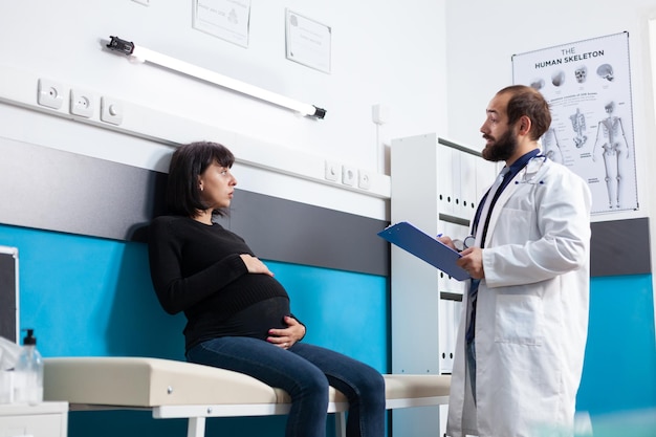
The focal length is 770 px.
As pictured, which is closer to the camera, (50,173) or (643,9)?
(50,173)

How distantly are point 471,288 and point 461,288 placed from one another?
877 millimetres

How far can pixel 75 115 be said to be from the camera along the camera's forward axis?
219 cm

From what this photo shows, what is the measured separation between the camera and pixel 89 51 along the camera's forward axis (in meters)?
2.29

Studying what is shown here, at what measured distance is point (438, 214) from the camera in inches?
125

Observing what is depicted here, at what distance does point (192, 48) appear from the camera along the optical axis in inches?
103

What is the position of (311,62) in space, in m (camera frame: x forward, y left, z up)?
(3.12, 0.07, 0.64)

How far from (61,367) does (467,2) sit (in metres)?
2.89

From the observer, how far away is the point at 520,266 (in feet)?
7.31

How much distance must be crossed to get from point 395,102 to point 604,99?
3.05 feet

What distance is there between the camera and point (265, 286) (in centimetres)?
231

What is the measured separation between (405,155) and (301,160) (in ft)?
2.03

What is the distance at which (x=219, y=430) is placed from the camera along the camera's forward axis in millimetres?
2561

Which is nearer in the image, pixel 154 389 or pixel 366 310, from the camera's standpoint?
pixel 154 389

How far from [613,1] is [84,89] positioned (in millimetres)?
2458

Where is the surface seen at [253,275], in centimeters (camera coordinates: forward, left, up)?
(230, 22, -17)

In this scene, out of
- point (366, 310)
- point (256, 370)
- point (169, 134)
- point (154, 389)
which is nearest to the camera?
point (154, 389)

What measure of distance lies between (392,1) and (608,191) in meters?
1.32

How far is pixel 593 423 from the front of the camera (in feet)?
1.64

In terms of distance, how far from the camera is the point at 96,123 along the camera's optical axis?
7.36ft

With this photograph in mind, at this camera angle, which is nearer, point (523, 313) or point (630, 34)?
point (523, 313)

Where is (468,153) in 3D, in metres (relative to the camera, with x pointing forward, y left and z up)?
(3.46, -0.64, 0.29)

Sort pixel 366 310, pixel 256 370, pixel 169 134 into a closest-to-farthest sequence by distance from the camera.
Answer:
pixel 256 370
pixel 169 134
pixel 366 310
